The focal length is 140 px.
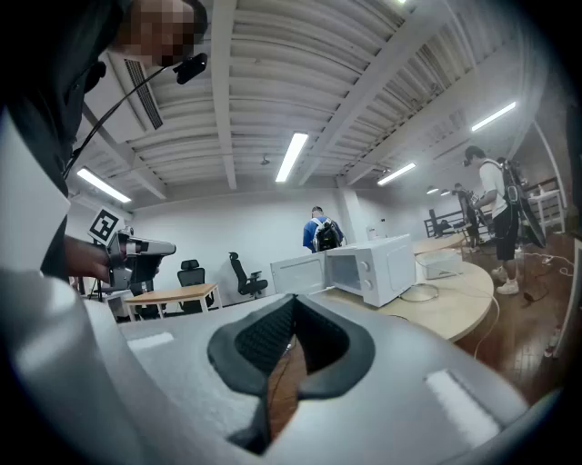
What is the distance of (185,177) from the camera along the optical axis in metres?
2.333

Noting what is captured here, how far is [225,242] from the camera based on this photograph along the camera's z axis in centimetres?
270.5

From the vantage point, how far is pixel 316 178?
358.0 centimetres

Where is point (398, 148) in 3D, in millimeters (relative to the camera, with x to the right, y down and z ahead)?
(2064, -1629, 2119)

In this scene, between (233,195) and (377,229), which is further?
(377,229)

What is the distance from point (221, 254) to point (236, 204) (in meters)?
1.129

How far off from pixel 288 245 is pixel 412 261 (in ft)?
8.785

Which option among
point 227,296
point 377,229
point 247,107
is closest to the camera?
point 247,107

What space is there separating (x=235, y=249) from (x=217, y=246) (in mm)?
390

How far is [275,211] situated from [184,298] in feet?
7.938

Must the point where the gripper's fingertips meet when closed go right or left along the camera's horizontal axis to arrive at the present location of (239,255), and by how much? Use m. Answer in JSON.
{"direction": "left", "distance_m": 1.153}

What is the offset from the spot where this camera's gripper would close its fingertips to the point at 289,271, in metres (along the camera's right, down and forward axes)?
(-0.023, 0.179, 0.654)

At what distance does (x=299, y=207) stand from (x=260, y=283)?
1.948m

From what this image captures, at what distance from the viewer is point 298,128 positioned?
74.05 inches

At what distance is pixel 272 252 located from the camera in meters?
2.959

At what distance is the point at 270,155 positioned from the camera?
7.995ft

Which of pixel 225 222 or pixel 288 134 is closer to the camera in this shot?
pixel 288 134

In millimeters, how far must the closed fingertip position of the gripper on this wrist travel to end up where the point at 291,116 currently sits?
2260

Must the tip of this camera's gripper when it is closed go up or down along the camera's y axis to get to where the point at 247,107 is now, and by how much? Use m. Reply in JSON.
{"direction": "up", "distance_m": 1.599}

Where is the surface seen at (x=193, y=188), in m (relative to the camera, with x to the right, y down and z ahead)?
(-2.286, -0.940, 2.623)

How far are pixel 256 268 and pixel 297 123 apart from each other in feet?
9.105

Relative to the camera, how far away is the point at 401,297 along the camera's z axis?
466 millimetres

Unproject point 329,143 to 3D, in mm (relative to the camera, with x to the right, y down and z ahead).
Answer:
(555, -1398, 1962)

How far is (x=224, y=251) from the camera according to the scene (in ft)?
8.774

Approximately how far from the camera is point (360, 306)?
0.515 metres

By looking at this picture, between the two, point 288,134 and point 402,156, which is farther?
point 402,156

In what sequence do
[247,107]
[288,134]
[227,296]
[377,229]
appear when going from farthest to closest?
[377,229], [227,296], [288,134], [247,107]
